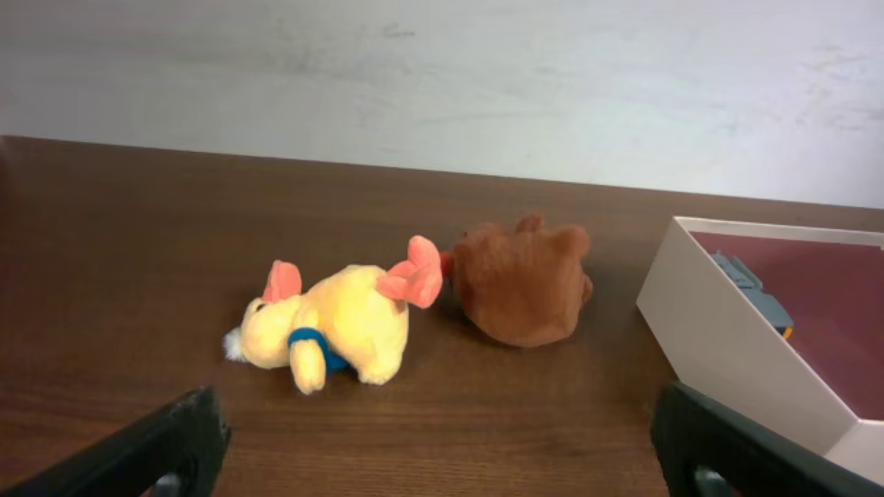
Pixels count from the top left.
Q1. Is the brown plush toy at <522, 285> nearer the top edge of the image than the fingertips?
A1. yes

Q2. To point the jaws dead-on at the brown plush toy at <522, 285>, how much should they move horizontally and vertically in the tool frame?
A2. 0.06 m to the right, then 0.09 m down

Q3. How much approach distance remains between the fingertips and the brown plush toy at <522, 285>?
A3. 0.21 m

